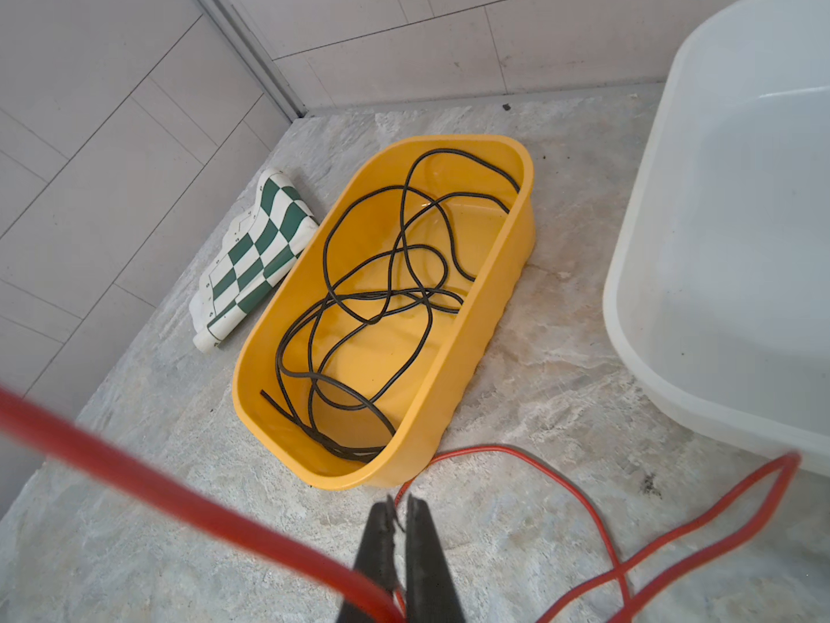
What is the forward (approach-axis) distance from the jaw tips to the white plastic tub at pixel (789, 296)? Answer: 117 mm
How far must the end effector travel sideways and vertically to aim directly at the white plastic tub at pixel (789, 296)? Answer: Right by 203 mm / up by 0 mm
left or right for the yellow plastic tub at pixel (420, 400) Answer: Right
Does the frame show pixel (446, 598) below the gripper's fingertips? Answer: Yes
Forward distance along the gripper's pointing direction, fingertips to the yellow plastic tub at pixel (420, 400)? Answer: 97 mm
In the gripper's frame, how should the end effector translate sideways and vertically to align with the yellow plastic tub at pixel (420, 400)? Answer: Right by 11 mm / down by 46 mm
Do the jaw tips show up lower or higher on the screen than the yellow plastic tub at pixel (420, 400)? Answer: Lower
